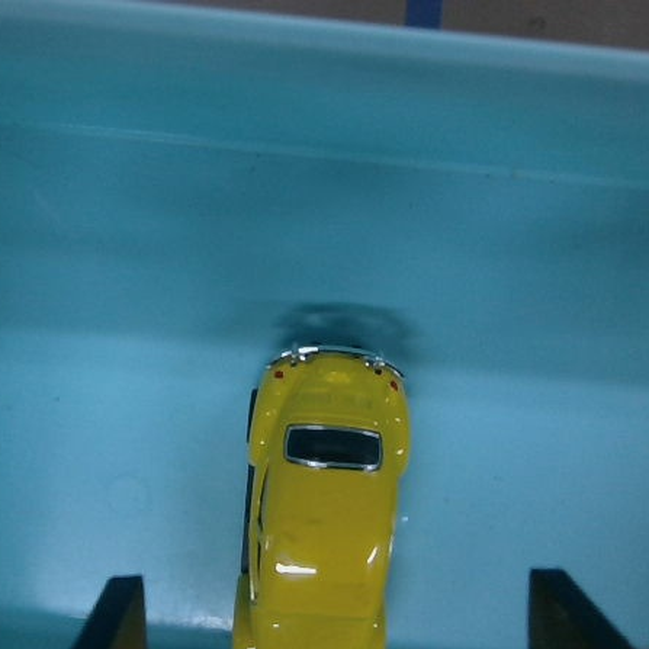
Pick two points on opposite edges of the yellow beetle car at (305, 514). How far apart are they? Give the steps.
Physical size ≈ 4.2 cm
Opposite edges: (245, 510), (394, 521)
Size in the image = √((394 − 245)² + (521 − 510)²) = 149 px
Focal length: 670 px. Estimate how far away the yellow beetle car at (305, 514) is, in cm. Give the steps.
Distance = focal length × physical size ÷ size in the image = 670 × 4.2 ÷ 149 = 18.9 cm
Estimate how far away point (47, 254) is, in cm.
20.3
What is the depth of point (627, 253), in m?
0.198
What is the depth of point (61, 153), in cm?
19.6
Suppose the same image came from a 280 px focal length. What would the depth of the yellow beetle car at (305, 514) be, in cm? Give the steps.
Distance = focal length × physical size ÷ size in the image = 280 × 4.2 ÷ 149 = 7.9 cm
